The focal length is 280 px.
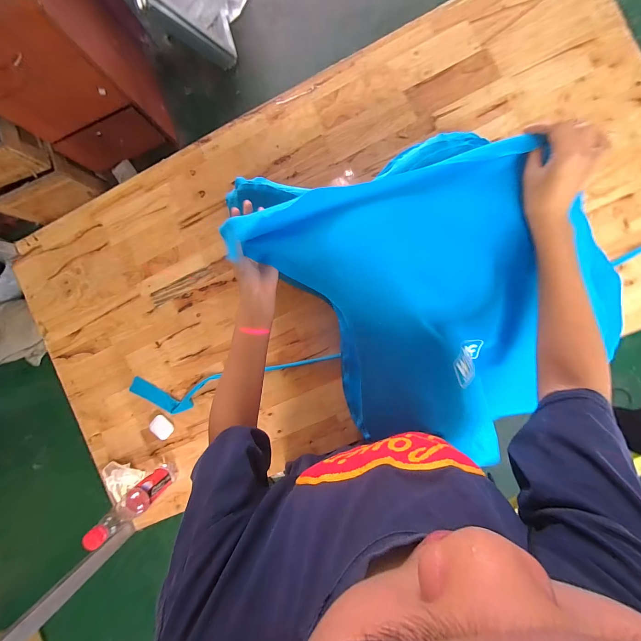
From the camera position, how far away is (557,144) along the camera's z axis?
362mm

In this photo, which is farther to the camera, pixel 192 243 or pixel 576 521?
pixel 192 243

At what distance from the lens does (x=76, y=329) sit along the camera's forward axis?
0.714m

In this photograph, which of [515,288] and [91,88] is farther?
[91,88]

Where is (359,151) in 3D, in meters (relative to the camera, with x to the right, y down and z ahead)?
(0.088, -0.379, 0.634)

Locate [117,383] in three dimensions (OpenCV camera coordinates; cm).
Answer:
(-51.2, 15.8, 71.1)

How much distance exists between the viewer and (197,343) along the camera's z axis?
69.4 cm

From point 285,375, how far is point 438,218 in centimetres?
45.5

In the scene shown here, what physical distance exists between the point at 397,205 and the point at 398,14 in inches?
72.12

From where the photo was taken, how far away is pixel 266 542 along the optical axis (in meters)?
0.269

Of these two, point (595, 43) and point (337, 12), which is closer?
point (595, 43)

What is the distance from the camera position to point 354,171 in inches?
24.74

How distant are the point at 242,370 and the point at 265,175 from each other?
0.469 meters

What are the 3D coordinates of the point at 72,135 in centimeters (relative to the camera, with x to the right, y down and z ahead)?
(-118.4, -88.3, 134.8)

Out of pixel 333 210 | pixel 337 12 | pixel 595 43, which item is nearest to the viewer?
pixel 333 210

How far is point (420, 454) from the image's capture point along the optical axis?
0.330 m

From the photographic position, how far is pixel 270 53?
1570 millimetres

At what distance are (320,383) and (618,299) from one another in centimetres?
60.7

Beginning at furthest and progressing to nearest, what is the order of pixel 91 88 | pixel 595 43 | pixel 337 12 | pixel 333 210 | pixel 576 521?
pixel 337 12
pixel 91 88
pixel 595 43
pixel 333 210
pixel 576 521

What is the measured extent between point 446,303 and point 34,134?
6.174 ft

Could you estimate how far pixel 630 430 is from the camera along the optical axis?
1.027 metres

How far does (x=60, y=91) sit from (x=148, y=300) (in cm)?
116.7

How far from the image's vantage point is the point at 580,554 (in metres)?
0.220
